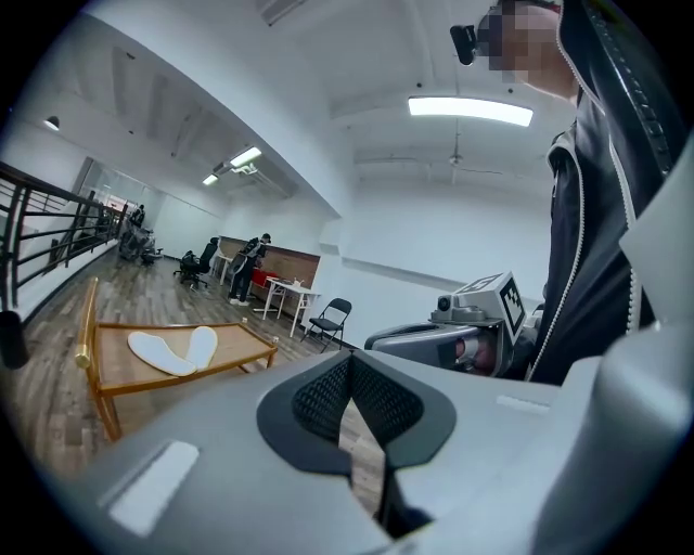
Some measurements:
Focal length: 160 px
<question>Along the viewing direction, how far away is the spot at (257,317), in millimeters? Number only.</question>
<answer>2670</answer>
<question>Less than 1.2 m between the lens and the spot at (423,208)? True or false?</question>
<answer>false</answer>
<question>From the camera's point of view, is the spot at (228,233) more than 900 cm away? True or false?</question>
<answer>false</answer>
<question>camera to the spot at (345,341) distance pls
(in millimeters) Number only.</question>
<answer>2576</answer>
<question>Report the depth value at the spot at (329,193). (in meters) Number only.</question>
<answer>2.324</answer>
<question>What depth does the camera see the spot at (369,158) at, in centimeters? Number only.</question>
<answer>248.8</answer>
